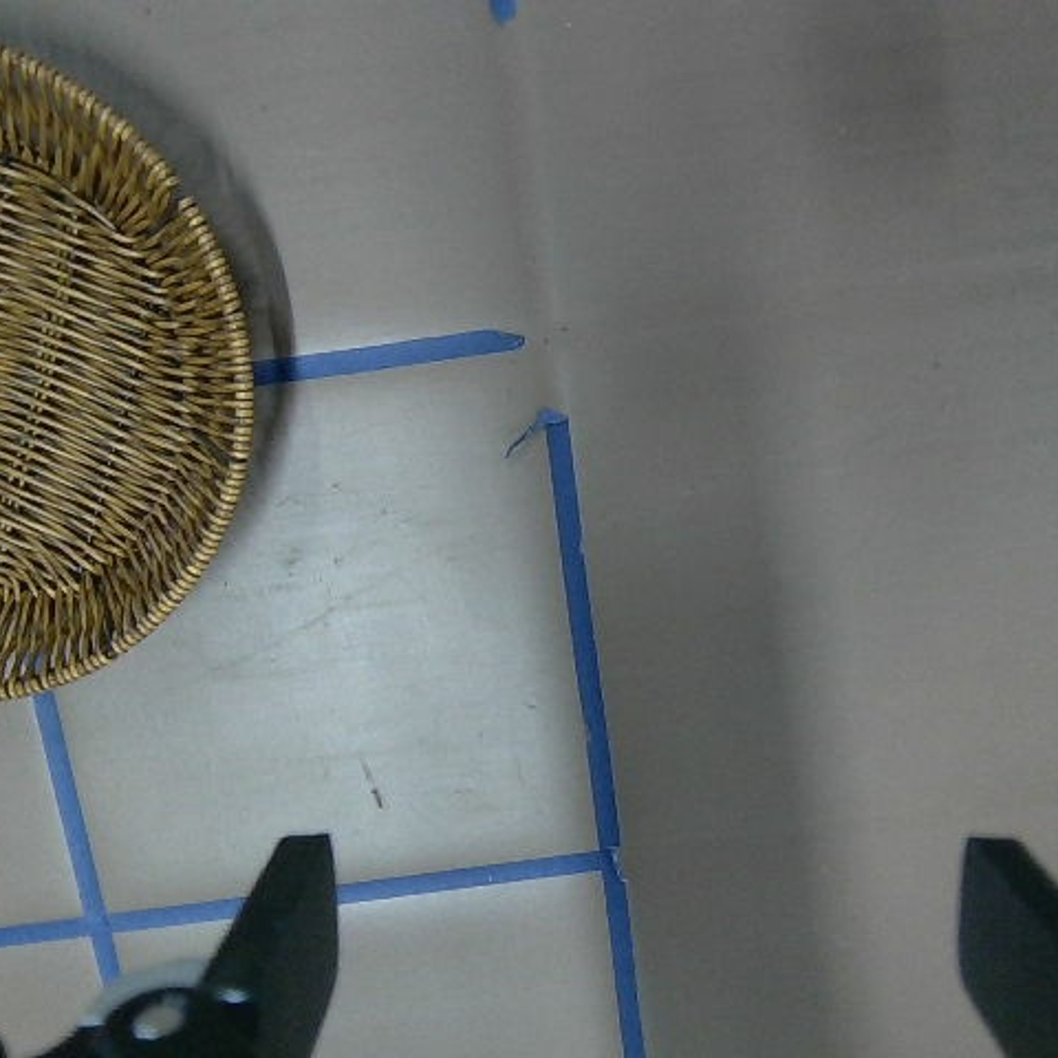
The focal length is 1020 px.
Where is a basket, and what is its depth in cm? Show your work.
Pixel: (38, 329)
Edge pixels: (41, 65), (41, 688)
Apparent span = 688 − 65 = 623 px
Physical span ≈ 22.9 cm
Depth = focal length × physical span ÷ apparent span = 1020 × 22.9 ÷ 623 = 37.5 cm
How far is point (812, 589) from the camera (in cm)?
43.9
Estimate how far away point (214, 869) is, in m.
0.457
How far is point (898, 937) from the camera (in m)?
0.472
